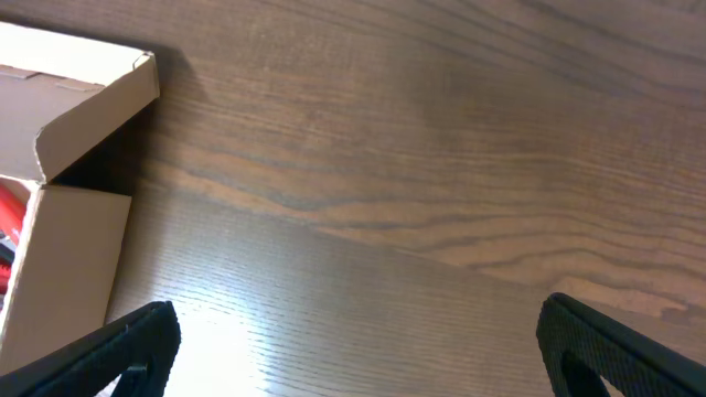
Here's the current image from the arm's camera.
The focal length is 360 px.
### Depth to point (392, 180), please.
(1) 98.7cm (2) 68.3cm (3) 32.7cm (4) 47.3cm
(3) 32.7cm

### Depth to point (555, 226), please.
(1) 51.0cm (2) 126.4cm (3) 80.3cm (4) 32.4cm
(4) 32.4cm

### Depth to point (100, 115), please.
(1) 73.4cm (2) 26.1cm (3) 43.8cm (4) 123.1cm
(2) 26.1cm

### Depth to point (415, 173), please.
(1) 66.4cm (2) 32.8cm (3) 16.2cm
(2) 32.8cm

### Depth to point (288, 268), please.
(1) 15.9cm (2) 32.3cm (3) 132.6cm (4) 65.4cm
(2) 32.3cm

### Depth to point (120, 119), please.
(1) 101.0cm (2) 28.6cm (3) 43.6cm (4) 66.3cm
(2) 28.6cm

